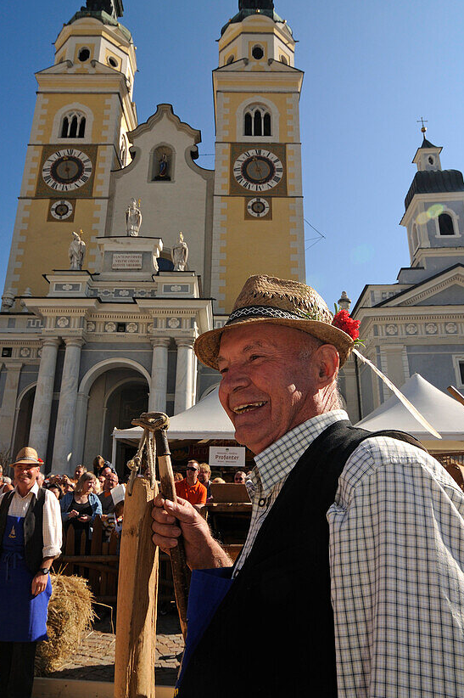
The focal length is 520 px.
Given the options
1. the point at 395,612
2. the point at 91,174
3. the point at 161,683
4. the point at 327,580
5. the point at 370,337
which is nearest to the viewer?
the point at 395,612

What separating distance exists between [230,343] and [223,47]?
106 feet

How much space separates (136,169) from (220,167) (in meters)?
4.18

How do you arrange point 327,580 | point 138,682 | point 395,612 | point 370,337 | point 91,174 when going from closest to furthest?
point 395,612 → point 327,580 → point 138,682 → point 370,337 → point 91,174

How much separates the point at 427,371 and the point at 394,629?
60.9 feet

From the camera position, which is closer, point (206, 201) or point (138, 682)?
point (138, 682)

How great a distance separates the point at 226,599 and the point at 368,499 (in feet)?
1.50

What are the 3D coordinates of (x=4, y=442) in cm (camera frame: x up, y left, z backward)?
(-330, 804, -1848)

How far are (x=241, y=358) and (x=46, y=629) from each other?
12.8 feet

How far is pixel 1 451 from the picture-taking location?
1830cm

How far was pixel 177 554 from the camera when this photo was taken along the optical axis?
5.40 feet

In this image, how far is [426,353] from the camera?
731 inches

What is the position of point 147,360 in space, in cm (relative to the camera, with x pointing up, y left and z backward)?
(-37, 284, -1747)

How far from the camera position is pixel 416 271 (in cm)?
2144

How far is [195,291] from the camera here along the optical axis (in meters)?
18.5

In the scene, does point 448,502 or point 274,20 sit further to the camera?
point 274,20

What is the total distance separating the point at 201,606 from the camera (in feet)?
4.40

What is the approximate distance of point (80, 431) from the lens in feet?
54.5

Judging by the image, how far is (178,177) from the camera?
25.4m

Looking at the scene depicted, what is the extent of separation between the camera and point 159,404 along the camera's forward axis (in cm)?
1636

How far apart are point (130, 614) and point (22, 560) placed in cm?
319

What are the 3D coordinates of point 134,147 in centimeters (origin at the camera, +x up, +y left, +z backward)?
(1010, 489, -2585)

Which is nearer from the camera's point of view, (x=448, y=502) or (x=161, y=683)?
(x=448, y=502)
